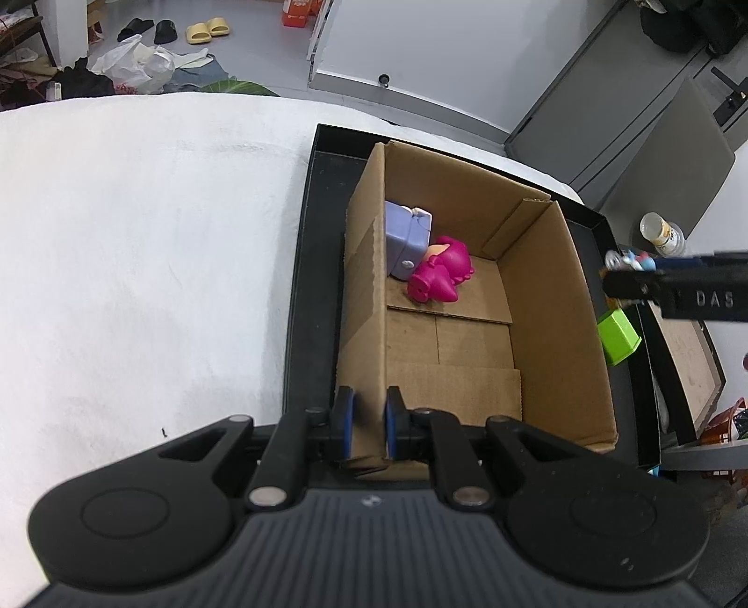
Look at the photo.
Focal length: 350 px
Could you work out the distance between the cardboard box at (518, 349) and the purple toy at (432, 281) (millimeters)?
around 99mm
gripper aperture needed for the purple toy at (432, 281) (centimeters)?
around 3.2cm
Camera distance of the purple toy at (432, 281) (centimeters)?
around 25.6cm
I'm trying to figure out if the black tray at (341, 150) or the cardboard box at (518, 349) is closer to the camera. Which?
the cardboard box
